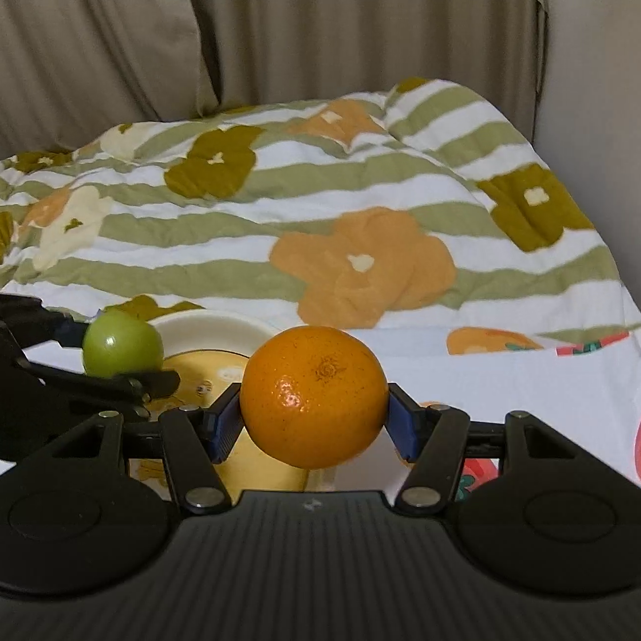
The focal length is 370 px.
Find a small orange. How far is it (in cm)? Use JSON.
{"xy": [315, 388], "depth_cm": 11.3}
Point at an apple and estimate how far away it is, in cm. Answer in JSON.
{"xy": [121, 343], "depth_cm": 19.3}
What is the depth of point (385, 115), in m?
0.902
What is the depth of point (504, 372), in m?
0.236
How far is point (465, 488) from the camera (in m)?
0.186
